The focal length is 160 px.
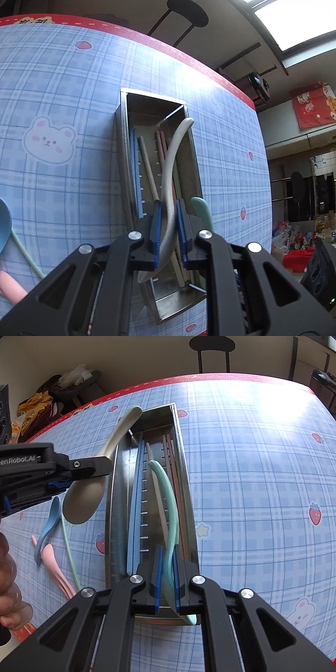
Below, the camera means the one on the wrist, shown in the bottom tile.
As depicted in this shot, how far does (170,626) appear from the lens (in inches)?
5.77

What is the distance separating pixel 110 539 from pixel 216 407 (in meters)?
0.28

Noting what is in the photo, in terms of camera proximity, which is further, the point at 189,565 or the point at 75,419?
the point at 75,419

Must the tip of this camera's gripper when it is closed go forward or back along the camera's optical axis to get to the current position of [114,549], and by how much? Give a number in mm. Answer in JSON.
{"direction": "forward", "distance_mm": 36}

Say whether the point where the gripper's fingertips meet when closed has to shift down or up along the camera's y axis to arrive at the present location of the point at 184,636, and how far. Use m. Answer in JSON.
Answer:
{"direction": "down", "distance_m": 0.114}

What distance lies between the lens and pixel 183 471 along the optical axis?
16.5 centimetres

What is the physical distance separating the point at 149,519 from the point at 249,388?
1.139ft

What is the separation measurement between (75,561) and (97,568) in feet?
0.16

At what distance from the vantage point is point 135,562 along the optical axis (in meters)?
0.18

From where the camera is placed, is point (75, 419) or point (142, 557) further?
point (75, 419)

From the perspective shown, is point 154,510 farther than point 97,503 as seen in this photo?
Yes

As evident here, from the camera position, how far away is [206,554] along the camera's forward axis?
6.65 inches

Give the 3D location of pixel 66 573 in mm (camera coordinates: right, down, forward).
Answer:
(-165, 112, 203)

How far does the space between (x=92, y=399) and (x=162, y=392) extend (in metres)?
1.01

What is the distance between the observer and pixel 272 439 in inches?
7.71

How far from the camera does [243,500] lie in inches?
7.04

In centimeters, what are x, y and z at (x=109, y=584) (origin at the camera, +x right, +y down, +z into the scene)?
(-6.2, 8.4, 14.4)

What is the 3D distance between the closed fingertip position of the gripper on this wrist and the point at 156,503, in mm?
87

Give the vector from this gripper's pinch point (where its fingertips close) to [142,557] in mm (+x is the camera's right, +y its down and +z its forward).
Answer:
(-30, 25, 56)

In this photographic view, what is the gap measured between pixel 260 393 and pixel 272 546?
1.020 feet

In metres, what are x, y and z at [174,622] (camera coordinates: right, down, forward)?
(0.006, 0.108, 0.115)

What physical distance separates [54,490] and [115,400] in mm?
331

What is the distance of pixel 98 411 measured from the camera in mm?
341

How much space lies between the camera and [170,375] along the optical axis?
0.84 m

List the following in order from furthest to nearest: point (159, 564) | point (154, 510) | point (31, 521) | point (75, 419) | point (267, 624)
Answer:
1. point (75, 419)
2. point (31, 521)
3. point (154, 510)
4. point (159, 564)
5. point (267, 624)

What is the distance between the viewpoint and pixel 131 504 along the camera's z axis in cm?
20.9

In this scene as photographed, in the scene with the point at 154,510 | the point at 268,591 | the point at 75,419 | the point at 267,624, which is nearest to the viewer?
the point at 267,624
